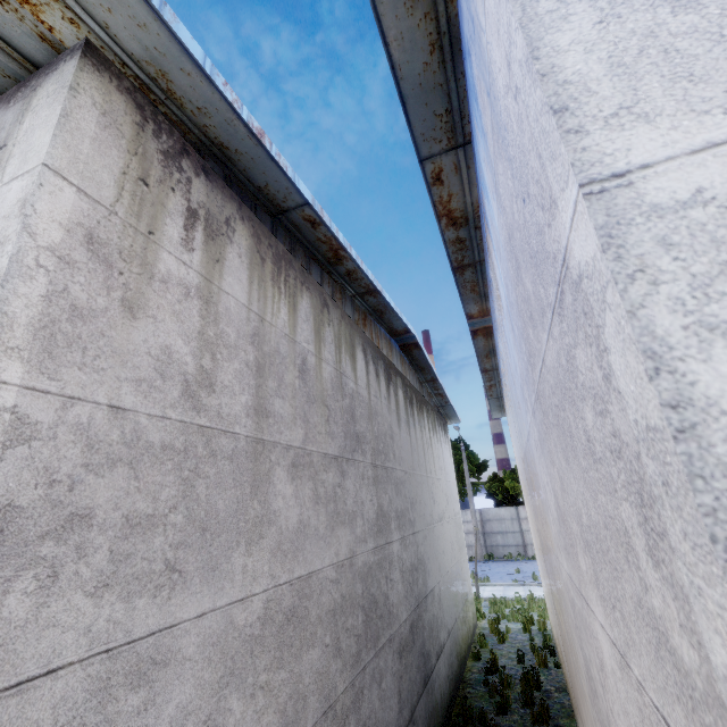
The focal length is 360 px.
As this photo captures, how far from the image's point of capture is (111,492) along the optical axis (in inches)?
88.4

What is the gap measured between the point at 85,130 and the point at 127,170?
1.07ft

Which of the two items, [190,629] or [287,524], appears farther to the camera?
[287,524]

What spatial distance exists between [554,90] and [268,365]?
11.7ft

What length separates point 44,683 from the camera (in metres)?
1.78

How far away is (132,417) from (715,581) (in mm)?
2847

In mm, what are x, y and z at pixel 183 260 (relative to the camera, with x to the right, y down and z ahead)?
(-1578, -901, 3186)

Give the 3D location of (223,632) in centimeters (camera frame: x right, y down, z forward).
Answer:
(-109, 209, 283)

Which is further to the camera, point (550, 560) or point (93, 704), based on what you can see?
point (550, 560)

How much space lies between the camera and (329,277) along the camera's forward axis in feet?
21.1

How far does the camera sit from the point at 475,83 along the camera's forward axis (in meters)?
2.59

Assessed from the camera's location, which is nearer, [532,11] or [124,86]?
[532,11]

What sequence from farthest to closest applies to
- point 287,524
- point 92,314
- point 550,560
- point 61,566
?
1. point 550,560
2. point 287,524
3. point 92,314
4. point 61,566

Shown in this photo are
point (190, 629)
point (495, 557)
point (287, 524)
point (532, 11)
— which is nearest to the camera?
point (532, 11)

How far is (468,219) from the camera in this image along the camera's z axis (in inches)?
208

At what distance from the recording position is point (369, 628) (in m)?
5.23

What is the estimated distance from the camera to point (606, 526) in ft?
4.45

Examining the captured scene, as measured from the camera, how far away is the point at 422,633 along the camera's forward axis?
7445 millimetres

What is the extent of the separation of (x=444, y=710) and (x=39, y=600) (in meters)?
9.43

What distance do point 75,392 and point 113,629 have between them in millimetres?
1395

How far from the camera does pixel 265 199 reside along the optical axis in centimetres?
447

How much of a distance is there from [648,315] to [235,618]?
3.51 metres

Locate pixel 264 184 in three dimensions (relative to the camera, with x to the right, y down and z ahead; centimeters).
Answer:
(-116, -209, 425)
